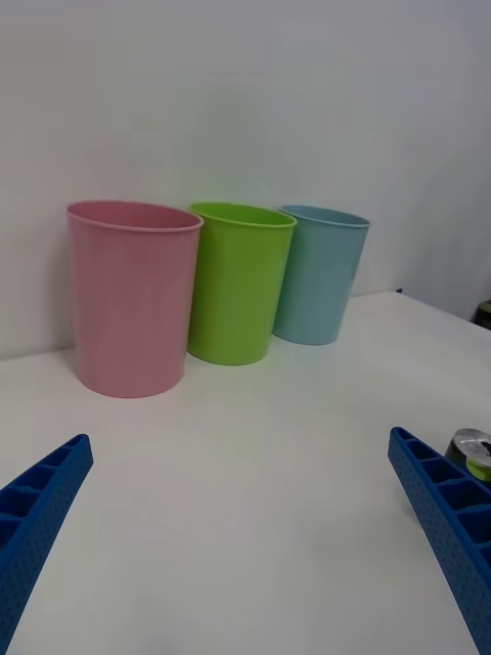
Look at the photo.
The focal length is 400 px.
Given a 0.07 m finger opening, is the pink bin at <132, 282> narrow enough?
Nope.
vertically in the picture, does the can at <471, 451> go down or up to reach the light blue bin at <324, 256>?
Up.
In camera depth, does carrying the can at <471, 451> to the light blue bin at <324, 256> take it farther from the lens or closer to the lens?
Farther.
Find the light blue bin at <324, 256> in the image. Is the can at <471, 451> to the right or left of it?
Right.
